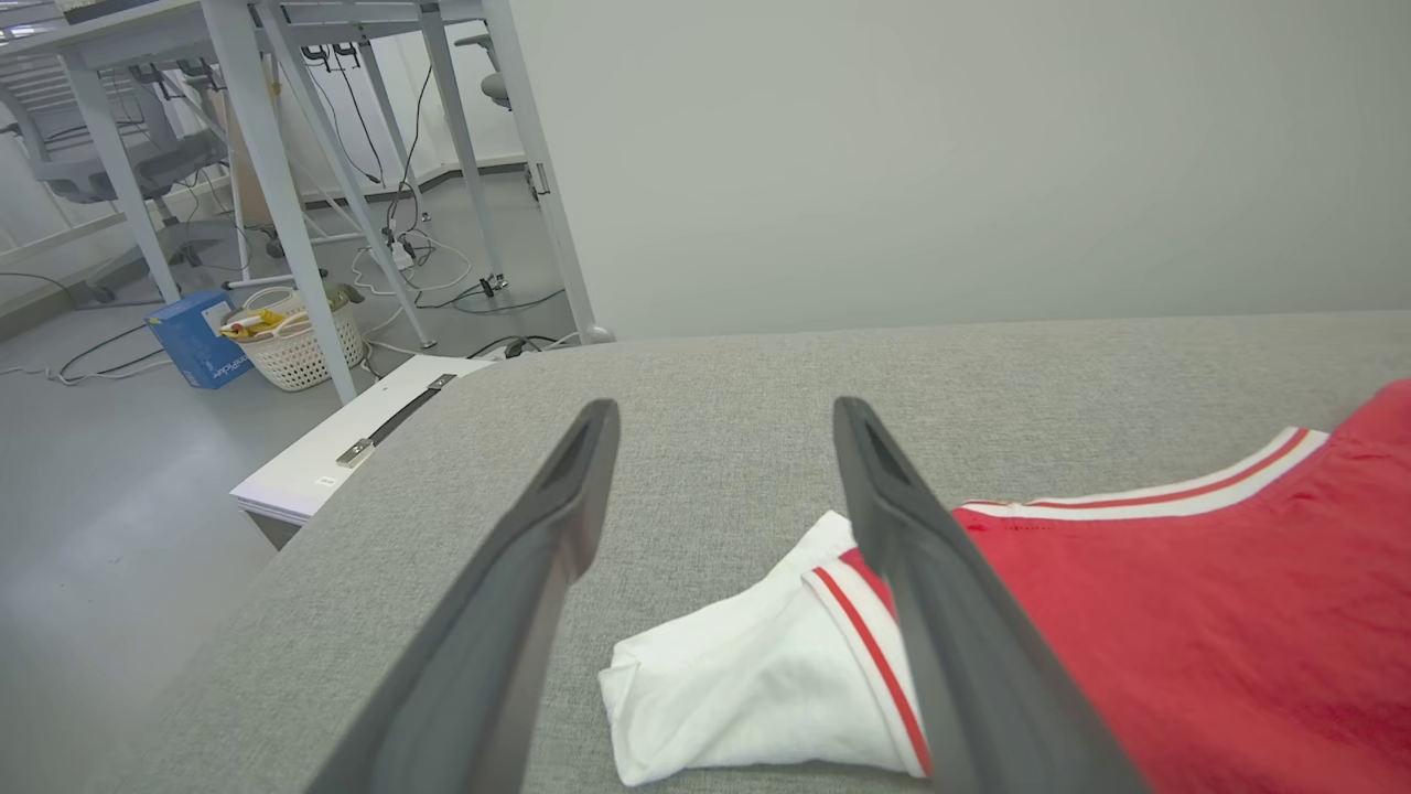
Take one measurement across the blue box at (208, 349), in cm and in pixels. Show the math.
Actual size ≈ 22.0 cm
Endpoints: (183, 299), (225, 384)
Size in the image = √((225 - 183)² + (384 - 299)²) = 95 px
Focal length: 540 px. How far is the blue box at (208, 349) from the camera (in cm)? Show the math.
Depth = focal length · actual size / size in the image = 540 · 22.0 / 95 = 125.1 cm
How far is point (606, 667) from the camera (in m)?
0.21
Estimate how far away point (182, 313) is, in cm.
120.7
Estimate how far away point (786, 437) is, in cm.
29.8
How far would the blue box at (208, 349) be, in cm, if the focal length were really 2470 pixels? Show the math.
Depth = focal length · actual size / size in the image = 2470 · 22.0 / 95 = 572.0 cm
